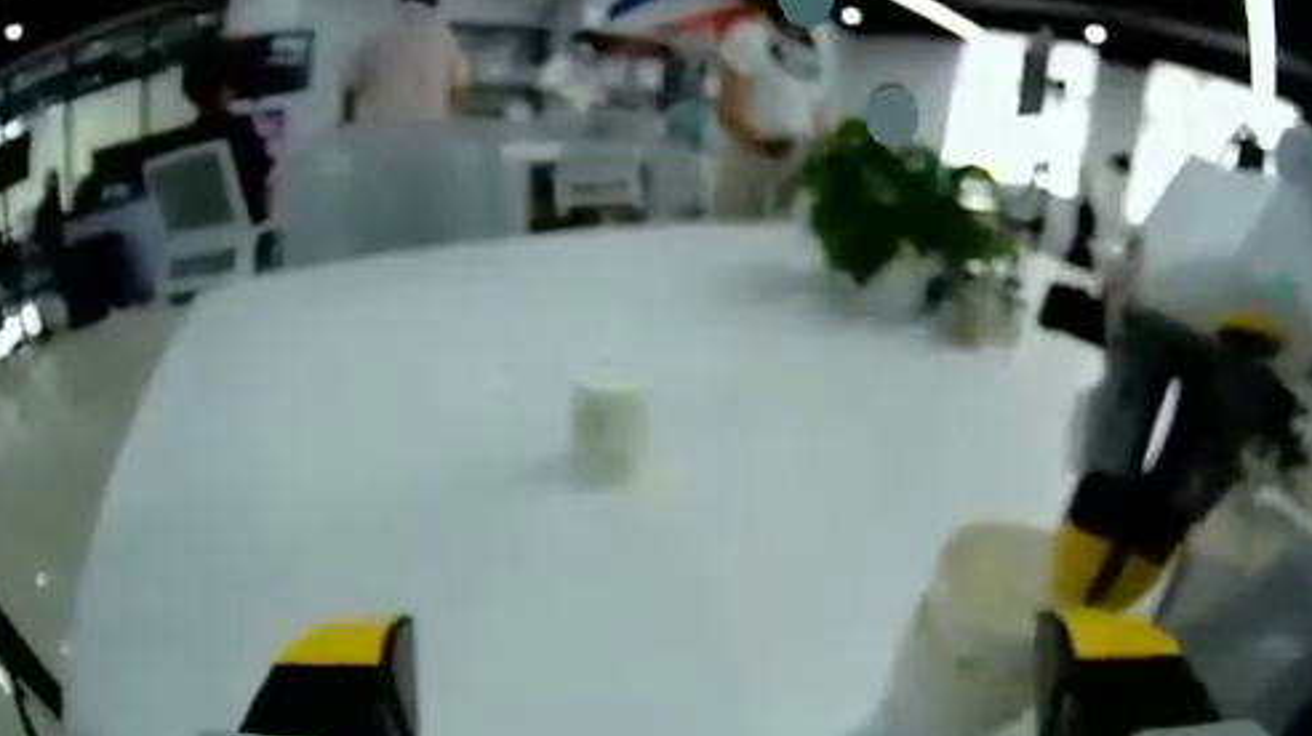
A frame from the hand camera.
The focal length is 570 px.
What's the grasp width for the white paper cup at pixel (609, 409)? Use m. Tell me briefly.
I'd estimate 0.058 meters.
what depth is the white paper cup at pixel (609, 409) at
Use m. Tell me briefly.
0.414 meters.
